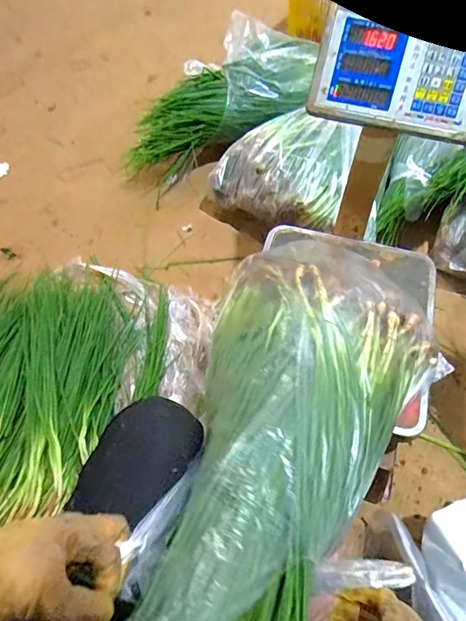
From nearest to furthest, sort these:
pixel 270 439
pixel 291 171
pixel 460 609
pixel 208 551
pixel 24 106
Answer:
1. pixel 208 551
2. pixel 270 439
3. pixel 460 609
4. pixel 291 171
5. pixel 24 106

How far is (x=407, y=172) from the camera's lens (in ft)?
3.48

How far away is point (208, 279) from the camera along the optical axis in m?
1.07

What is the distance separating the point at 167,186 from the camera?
117.5 centimetres

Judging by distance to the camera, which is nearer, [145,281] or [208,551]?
[208,551]

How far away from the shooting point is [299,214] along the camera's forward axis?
1006mm

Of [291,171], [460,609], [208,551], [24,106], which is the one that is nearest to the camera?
[208,551]

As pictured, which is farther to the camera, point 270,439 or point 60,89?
point 60,89

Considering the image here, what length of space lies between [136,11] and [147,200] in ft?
2.72

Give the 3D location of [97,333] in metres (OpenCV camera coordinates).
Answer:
(-0.274, 0.047, 0.916)

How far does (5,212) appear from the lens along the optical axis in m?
1.14

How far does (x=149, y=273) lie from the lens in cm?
104.2

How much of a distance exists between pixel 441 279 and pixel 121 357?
70.7cm

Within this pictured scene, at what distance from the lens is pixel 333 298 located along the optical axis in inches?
22.16

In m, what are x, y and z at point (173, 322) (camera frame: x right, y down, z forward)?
(-0.126, 0.026, 0.958)

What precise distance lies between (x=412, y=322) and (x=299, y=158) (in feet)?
1.73

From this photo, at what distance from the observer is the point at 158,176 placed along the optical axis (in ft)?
3.81

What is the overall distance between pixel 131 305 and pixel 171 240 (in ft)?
0.65

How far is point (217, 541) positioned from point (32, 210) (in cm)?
103.7

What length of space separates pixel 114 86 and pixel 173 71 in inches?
8.80

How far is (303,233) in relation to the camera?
80.8 centimetres

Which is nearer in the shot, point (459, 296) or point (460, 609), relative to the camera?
point (460, 609)

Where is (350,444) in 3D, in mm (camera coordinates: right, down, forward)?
(116, 133, 448)
